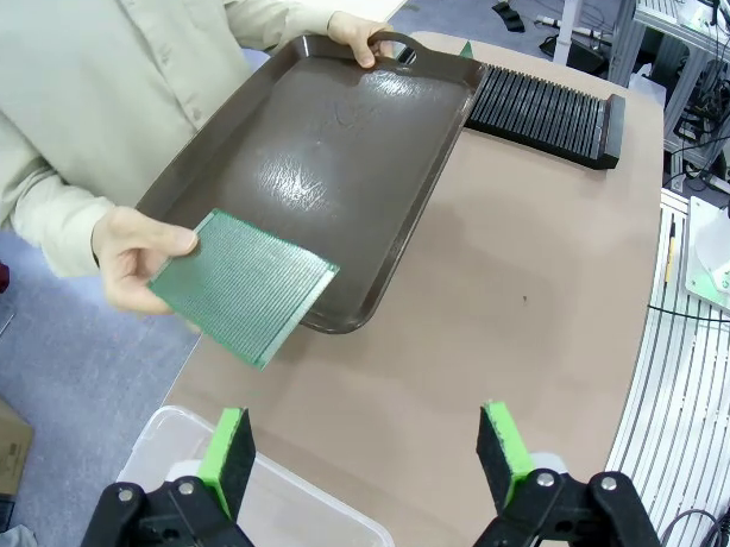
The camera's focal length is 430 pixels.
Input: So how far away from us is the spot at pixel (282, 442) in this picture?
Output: 52.5 cm
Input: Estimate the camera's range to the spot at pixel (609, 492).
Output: 8.7 cm
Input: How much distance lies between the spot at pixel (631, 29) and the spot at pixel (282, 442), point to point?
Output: 174.7 cm
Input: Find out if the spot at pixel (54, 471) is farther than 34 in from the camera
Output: yep
